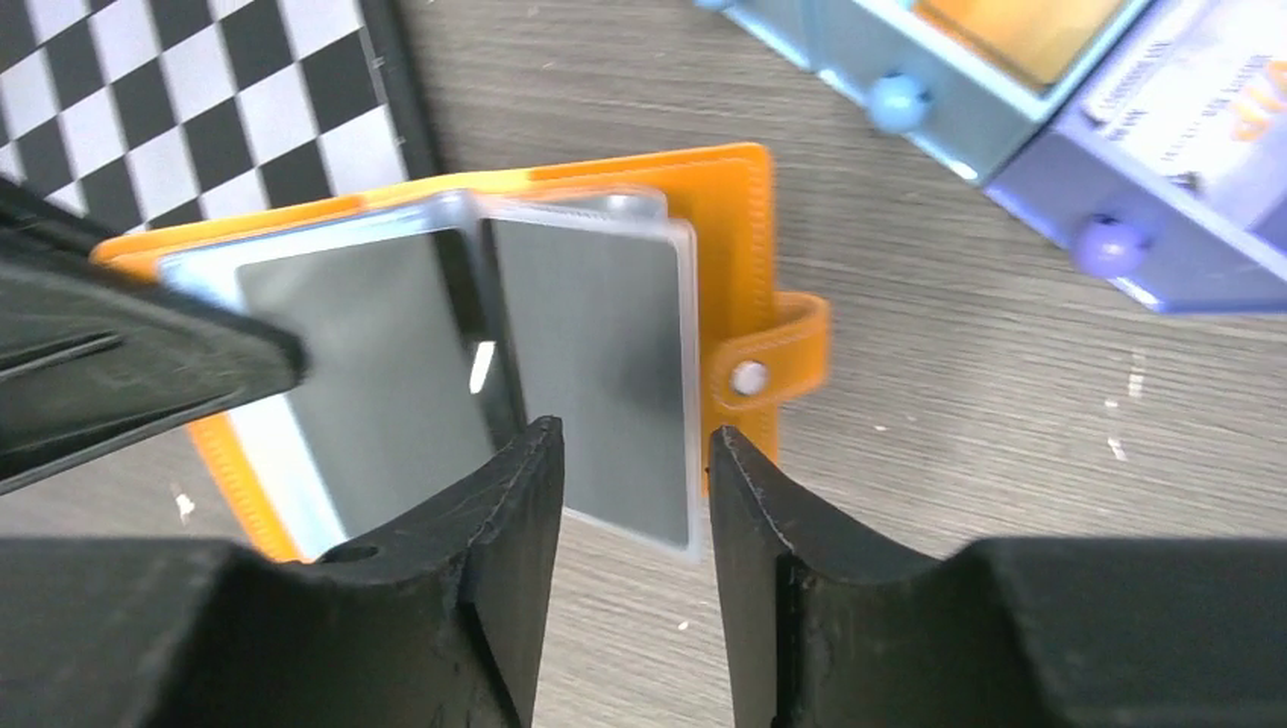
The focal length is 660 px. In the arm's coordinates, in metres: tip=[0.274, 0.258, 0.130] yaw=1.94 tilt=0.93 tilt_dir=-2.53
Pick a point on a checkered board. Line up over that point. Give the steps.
Checkered board: at (198, 105)
Where the gripper would land: (644, 436)
Offset right in the picture ≈ -0.243 m
Offset up in the picture ≈ 0.139 m
Picture right, in the arm's axes = (cos(yaw), sin(yaw)) = (cos(1.94), sin(1.94)) = (-0.361, 0.933)
Picture up, in the arm's axes = (-sin(yaw), cos(yaw)) = (-0.933, -0.361)
Move = offset right × picture right + offset up × picture up = -0.243 × (-0.361, 0.933) + 0.139 × (-0.933, -0.361) = (-0.042, -0.277) m
Goal = tip + move = (0.274, 0.258) + (-0.042, -0.277) = (0.232, -0.019) m
Length of the move = √((-0.042)² + (-0.277)²) = 0.280 m
Already lined up (within 0.02 m)? 0.280 ≥ 0.02, so no
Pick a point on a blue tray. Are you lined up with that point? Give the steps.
Blue tray: at (972, 91)
Where the gripper would land: (644, 436)
Offset right in the picture ≈ 0.078 m
Offset up in the picture ≈ 0.090 m
Picture right, in the arm's axes = (cos(yaw), sin(yaw)) = (cos(1.94), sin(1.94)) = (-0.361, 0.933)
Picture up, in the arm's axes = (-sin(yaw), cos(yaw)) = (-0.933, -0.361)
Move = offset right × picture right + offset up × picture up = 0.078 × (-0.361, 0.933) + 0.090 × (-0.933, -0.361) = (-0.112, 0.040) m
Goal = tip + move = (0.274, 0.258) + (-0.112, 0.040) = (0.162, 0.298) m
Length of the move = √((-0.112)² + 0.040²) = 0.119 m
Lined up (within 0.02 m)? 0.119 ≥ 0.02, so no
